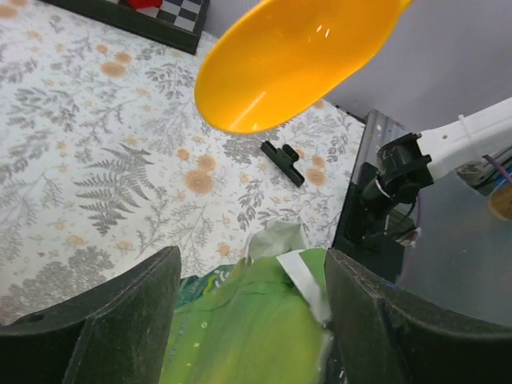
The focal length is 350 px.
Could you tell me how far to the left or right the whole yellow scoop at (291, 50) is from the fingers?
Right: 2.0 centimeters.
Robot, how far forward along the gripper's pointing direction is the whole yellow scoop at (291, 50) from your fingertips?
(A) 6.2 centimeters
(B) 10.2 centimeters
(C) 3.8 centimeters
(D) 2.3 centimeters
B
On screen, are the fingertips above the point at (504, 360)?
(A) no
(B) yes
B
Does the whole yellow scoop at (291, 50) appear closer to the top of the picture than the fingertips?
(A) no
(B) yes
B
